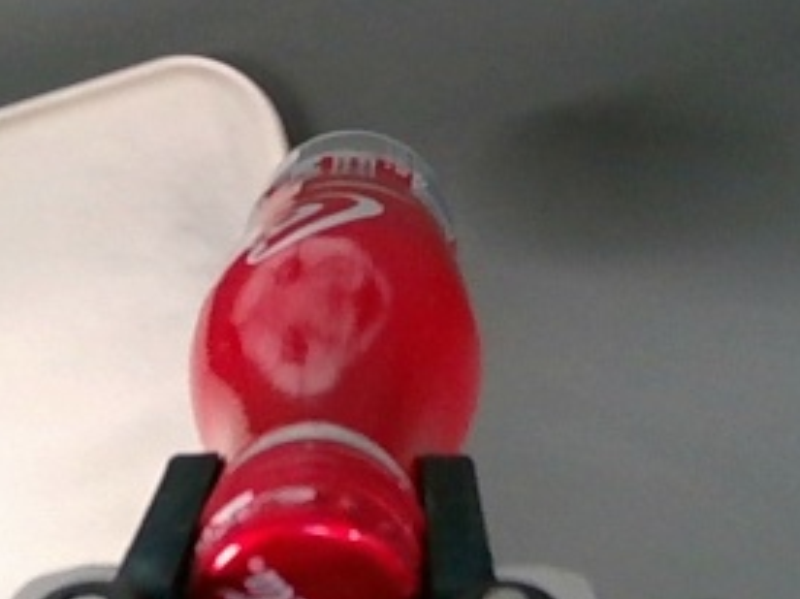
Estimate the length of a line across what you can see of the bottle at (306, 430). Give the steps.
Actual span ≈ 4.1 cm
Opposite edges: (199, 430), (469, 430)
Span in the image = 469 - 199 = 270 px
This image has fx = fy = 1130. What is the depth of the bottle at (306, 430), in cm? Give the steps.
Depth = focal length × actual span / span in the image = 1130 × 4.1 / 270 = 17.2 cm
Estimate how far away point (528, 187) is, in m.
0.38
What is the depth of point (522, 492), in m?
0.39
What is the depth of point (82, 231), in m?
0.40
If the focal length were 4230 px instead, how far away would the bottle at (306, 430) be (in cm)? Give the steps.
Depth = focal length × actual span / span in the image = 4230 × 4.1 / 270 = 64.2 cm
